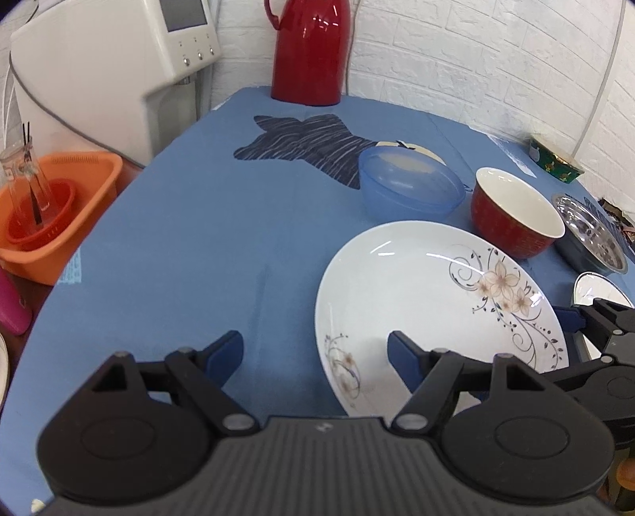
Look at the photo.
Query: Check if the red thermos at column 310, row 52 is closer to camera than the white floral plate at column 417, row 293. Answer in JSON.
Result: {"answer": false}
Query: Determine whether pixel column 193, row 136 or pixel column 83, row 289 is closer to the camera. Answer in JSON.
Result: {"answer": "pixel column 83, row 289"}
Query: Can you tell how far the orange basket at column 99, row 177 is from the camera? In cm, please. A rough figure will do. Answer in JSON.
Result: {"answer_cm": 43}
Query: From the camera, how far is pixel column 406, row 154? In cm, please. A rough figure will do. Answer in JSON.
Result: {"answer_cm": 29}
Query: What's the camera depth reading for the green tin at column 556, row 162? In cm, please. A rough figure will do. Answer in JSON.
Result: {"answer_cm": 49}
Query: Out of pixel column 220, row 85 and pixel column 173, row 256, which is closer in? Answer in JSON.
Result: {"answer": "pixel column 173, row 256"}
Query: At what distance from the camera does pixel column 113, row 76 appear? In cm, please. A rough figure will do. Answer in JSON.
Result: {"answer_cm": 31}
